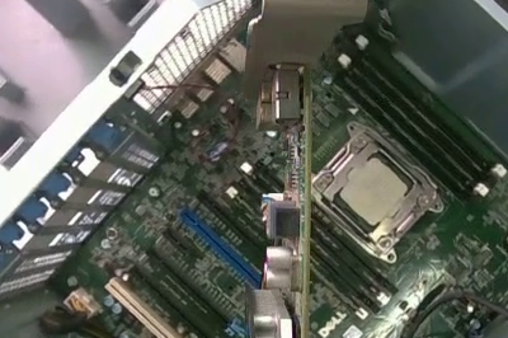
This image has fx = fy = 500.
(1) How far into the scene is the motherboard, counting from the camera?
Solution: 40.0 centimeters
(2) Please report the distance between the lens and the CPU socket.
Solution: 39.7 centimeters
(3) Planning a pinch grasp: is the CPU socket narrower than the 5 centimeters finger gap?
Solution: Nope
